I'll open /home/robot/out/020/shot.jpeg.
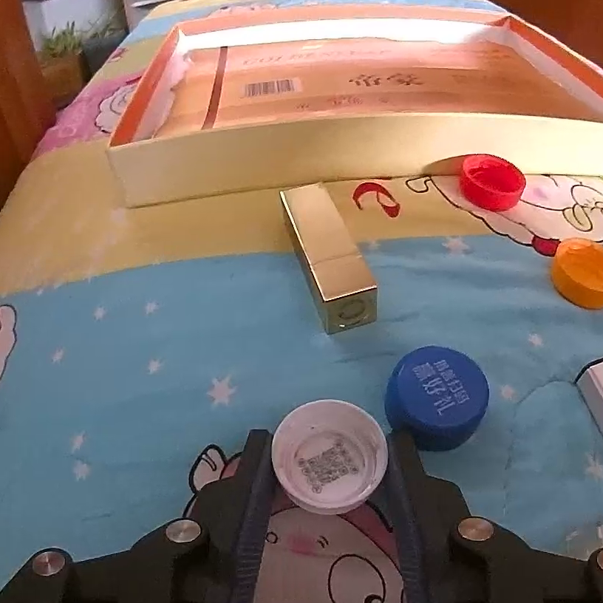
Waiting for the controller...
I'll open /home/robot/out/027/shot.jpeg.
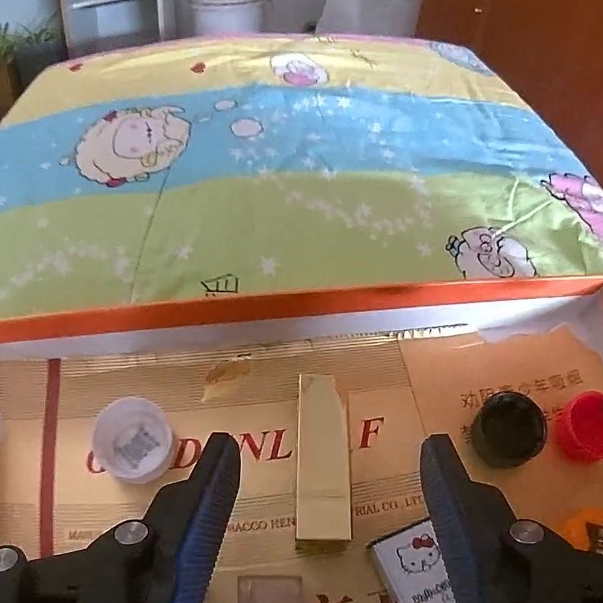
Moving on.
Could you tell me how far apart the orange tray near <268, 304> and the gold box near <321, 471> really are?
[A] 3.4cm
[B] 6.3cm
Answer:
B
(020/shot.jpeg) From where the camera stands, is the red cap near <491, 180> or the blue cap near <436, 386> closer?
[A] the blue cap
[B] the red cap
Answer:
A
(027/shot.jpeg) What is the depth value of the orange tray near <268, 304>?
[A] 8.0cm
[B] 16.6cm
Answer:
B
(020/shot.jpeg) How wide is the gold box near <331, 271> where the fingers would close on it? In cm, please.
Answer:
2.0cm
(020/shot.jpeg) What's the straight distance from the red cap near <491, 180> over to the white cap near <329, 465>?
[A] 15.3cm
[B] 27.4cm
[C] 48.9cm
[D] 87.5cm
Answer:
A
